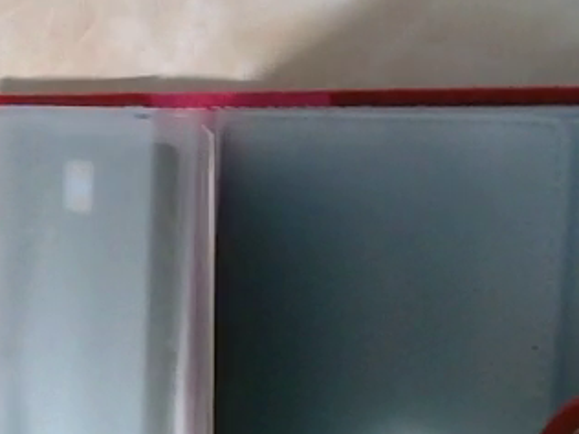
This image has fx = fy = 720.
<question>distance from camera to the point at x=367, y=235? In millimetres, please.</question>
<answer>roughly 113 millimetres</answer>
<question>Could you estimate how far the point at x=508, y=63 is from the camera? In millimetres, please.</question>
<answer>roughly 110 millimetres</answer>
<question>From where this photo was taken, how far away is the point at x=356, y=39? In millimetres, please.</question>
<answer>roughly 123 millimetres</answer>
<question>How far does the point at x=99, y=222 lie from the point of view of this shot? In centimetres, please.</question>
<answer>roughly 14.8 centimetres</answer>
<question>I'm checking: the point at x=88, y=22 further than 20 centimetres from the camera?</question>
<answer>no</answer>
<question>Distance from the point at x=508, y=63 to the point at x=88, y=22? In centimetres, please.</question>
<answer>roughly 9.3 centimetres</answer>
